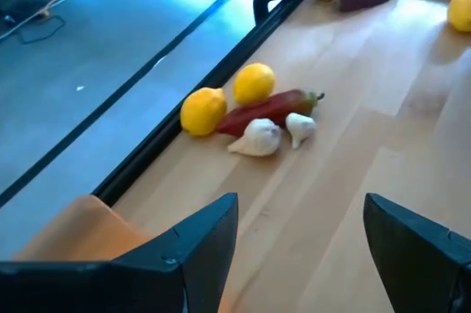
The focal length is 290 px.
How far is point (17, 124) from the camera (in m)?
1.65
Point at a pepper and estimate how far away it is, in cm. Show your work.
Pixel: (297, 101)
Edges: (216, 132), (323, 96)
Size in pixels = √((323 - 216)² + (132 - 96)²) = 113 px
Actual size ≈ 14.3 cm
Distance from the camera = focal length · actual size / size in pixels = 290 · 14.3 / 113 = 36.7 cm
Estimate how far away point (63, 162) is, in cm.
144.7
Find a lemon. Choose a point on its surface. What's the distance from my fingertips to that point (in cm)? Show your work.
Where the fingertips would meet: at (303, 206), depth ≈ 11.0 cm
Lemon: at (204, 107), depth ≈ 35.7 cm
Forward = object depth - fingertip depth = 35.7 - 11.0 = 24.7 cm
Right of the fingertips ≈ -9.9 cm
Down from the fingertips ≈ -7.9 cm
Straight-line distance = √(forward² + right² + down²) = √(24.7² + (-9.9)² + (-7.9)²) = 27.8 cm
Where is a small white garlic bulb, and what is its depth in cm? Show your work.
Pixel: (301, 125)
Edges: (287, 116), (306, 137)
Size in pixels = √((306 - 287)² + (137 - 116)²) = 28 px
Actual size ≈ 3.5 cm
Distance from the camera = focal length · actual size / size in pixels = 290 · 3.5 / 28 = 36.2 cm
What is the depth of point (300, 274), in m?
0.28
